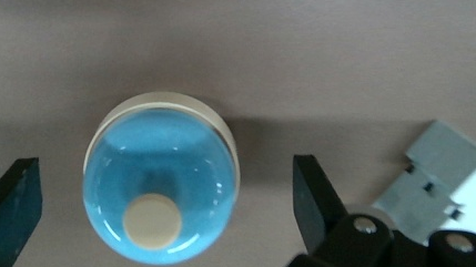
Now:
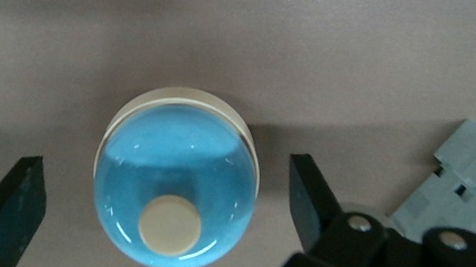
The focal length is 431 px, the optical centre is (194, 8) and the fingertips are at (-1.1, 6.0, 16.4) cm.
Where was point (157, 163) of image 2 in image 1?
[141, 164]
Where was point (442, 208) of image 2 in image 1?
[411, 204]
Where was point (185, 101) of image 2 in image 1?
[171, 104]
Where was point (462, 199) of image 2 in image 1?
[429, 195]
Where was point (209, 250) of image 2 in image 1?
[190, 245]
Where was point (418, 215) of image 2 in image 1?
[390, 210]
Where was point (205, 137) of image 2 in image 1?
[188, 140]
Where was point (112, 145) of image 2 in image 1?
[100, 147]
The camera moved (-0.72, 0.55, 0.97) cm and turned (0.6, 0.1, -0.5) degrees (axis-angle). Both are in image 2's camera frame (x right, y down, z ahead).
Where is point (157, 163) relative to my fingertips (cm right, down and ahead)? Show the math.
Same point in image 1: (141, 164)
Lens distortion: small
With the camera's turn undone = (141, 164) rotated by (-0.6, -0.1, 0.5) degrees = (139, 169)
Disparity in x = 139 - 157 = -18 px
Pixels from centre = 139 - 194 = -55 px
Depth = (focal length * move right - pixels from centre * move ahead) / disparity = (431 * (-0.72) - (-55) * 0.97) / (-18) = (-310.32 - (-53.35)) / (-18) = -256.97 / (-18) = 14.3 cm
Right of the camera = (x - centre x) * depth / focal length = (157 - 194) * 14.3 / 431 = -1.2 cm
Down from the camera = (y - centre y) * depth / focal length = (163 - 8) * 14.3 / 431 = 5.1 cm
Offset = (right, down, depth) - fingertips = (-1.2, 5.1, 14.3) - (-1.1, 6.0, 16.4) = (-0.1, -0.9, -2.1) cm
Between the fingers? maybe
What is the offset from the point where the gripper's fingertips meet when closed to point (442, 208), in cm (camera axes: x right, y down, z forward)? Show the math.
Same point in image 1: (411, 204)
Lens distortion: small
With the camera's turn undone = (411, 204) rotated by (-0.6, -0.1, 0.5) degrees = (409, 211)
Disparity in x = 409 - 442 = -33 px
Pixels from centre = 409 - 194 = 215 px
Depth = (focal length * move right - pixels from centre * move ahead) / disparity = (431 * (-0.72) - 215 * 0.97) / (-33) = (-310.32 - 208.55) / (-33) = -518.87 / (-33) = 15.7 cm
Right of the camera ~ 9.2 cm
Down from the camera ~ 7.4 cm
Offset = (right, down, depth) - fingertips = (9.2, 7.4, 15.7) - (-1.1, 6.0, 16.4) = (10.3, 1.4, -0.7) cm
Between the fingers? no
